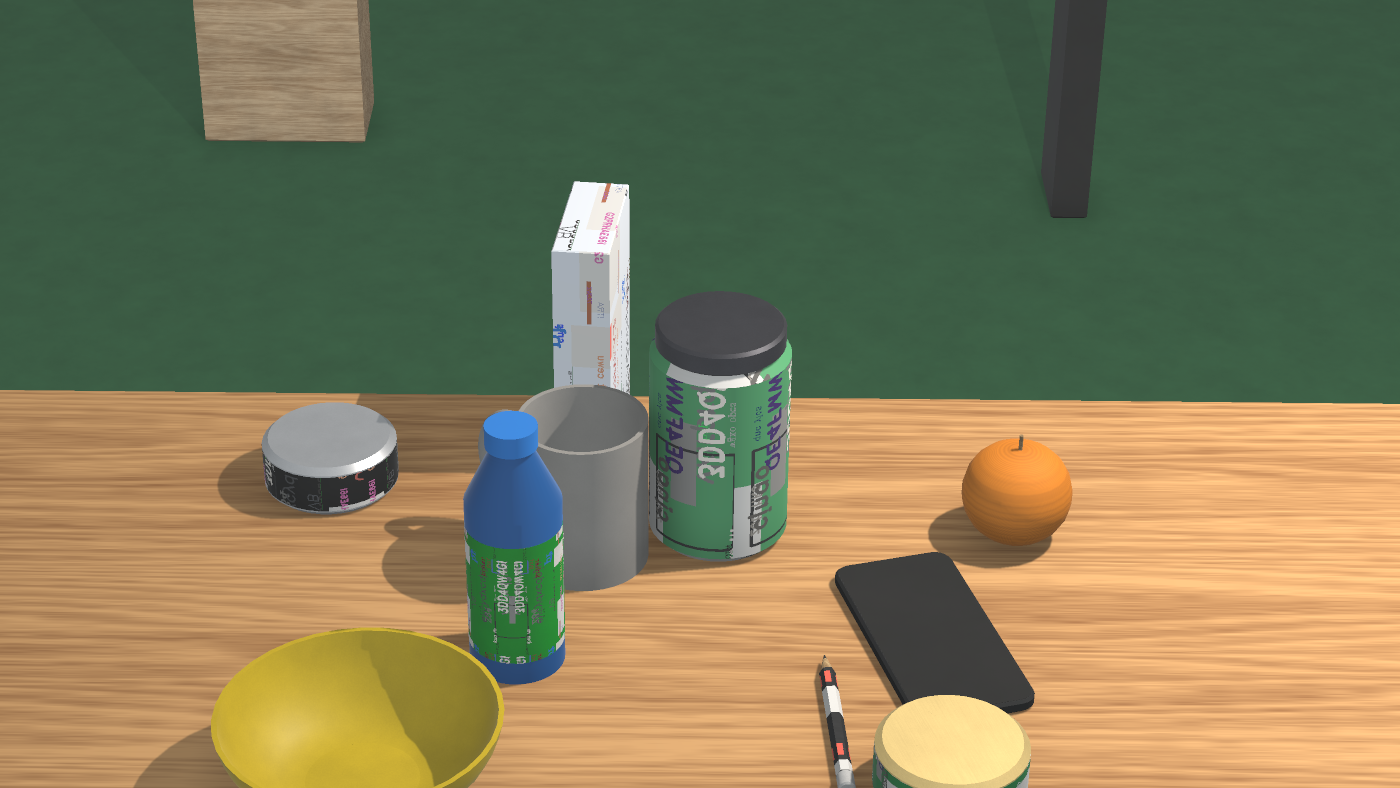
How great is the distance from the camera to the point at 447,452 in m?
1.812

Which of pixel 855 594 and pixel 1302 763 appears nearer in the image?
pixel 1302 763

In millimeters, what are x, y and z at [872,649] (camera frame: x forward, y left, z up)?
(1632, -101, -150)

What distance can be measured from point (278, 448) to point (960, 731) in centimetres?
49.2

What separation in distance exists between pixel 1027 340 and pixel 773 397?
7.106ft

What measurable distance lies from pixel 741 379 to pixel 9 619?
1.498 ft

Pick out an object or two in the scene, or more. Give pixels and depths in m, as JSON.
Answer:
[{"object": "jar", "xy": [719, 425], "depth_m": 1.651}, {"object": "mug", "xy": [596, 479], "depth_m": 1.642}]

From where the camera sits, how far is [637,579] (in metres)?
1.694

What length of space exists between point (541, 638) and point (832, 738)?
17.7 cm

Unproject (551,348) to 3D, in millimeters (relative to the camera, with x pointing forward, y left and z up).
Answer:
(3753, 200, 61)

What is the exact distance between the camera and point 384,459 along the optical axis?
1749mm

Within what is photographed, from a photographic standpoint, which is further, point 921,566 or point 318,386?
point 318,386

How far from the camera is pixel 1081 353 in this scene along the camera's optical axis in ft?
12.325

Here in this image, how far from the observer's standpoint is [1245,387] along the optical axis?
3686 mm

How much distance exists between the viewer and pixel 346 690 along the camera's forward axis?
61.68 inches

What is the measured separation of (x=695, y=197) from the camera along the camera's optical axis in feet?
13.545

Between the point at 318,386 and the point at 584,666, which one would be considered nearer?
the point at 584,666

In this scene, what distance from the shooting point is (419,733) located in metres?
1.554
